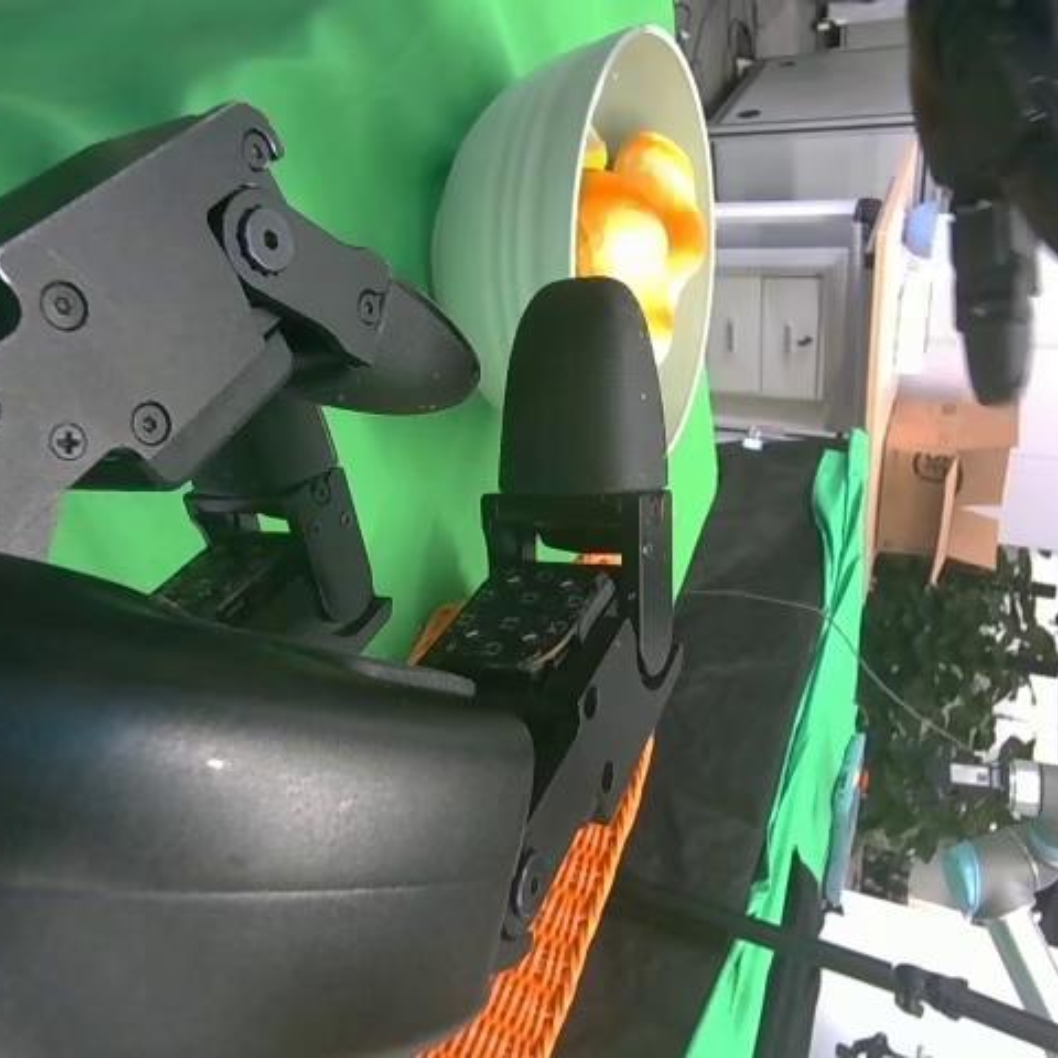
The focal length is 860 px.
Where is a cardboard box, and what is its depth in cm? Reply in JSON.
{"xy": [946, 446], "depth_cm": 216.9}
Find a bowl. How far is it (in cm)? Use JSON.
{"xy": [505, 225], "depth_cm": 34.0}
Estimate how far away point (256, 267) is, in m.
0.120
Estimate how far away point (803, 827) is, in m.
1.191
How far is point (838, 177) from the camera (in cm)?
216.3
